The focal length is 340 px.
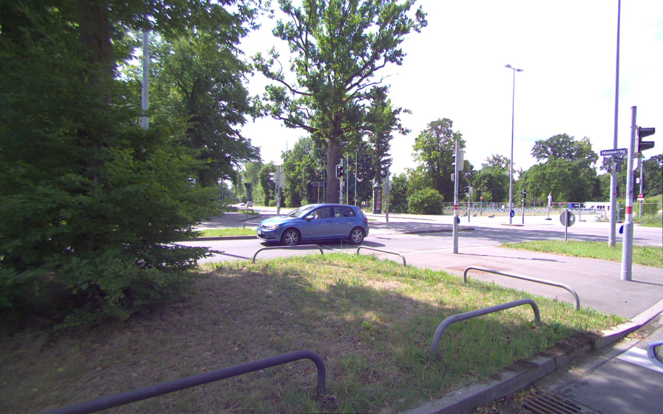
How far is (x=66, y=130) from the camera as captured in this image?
3768 mm

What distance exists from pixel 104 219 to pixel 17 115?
1.76 m

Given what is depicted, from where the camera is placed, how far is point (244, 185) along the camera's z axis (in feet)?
109

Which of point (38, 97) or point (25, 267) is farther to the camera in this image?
point (38, 97)

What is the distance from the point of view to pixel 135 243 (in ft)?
13.0

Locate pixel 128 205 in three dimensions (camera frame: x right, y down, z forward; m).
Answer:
(-2.12, -0.04, 3.51)

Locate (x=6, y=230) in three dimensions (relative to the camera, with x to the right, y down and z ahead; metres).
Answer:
(-2.93, 0.18, 3.04)

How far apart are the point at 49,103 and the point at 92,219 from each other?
1.28 meters

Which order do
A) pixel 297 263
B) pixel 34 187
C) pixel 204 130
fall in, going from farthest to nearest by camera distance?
pixel 204 130
pixel 297 263
pixel 34 187

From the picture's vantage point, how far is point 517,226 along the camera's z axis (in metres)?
21.4

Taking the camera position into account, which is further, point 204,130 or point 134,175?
point 204,130

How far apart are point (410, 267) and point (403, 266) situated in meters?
0.15

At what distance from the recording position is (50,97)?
3492 mm

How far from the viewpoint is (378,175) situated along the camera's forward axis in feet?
230

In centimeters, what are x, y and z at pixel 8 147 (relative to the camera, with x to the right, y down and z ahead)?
(-366, -68, 383)

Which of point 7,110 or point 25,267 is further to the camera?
point 7,110

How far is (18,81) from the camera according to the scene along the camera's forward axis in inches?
137

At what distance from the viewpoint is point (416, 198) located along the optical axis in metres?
55.1

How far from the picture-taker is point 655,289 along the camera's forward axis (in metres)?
6.25

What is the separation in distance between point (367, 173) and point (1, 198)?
71.5 metres

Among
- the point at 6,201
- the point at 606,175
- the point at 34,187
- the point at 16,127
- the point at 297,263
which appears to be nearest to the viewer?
the point at 6,201

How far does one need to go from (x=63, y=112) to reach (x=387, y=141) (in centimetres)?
6588

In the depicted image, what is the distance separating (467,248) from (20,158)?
35.8 feet
